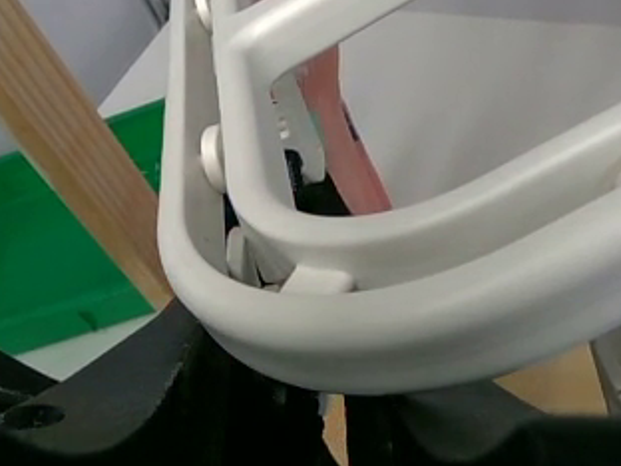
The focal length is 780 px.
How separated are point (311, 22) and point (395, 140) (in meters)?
0.612

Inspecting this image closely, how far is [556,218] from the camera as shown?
0.306 feet

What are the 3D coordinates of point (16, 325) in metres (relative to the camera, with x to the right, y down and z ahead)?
(-0.278, 0.087, 0.738)

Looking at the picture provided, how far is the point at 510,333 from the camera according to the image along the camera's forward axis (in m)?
0.084

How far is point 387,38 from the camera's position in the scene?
0.849 m

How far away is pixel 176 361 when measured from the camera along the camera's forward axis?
0.094 meters

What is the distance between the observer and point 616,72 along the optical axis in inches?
28.27

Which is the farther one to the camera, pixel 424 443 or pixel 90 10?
pixel 90 10

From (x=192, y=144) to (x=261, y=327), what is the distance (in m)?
0.048

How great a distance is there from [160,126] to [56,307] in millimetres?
233

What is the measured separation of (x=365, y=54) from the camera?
0.847 m

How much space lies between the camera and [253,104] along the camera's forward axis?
0.133m

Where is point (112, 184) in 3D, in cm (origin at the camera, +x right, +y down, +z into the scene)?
(-10.1, -2.5, 39.6)

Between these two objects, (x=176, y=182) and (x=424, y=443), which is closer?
(x=424, y=443)

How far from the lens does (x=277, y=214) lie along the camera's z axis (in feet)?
0.343

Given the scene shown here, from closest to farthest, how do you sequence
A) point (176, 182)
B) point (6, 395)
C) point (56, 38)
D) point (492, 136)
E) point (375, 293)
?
point (375, 293), point (176, 182), point (6, 395), point (492, 136), point (56, 38)

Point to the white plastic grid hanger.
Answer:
[309, 343]

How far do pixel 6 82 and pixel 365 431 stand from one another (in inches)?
11.02
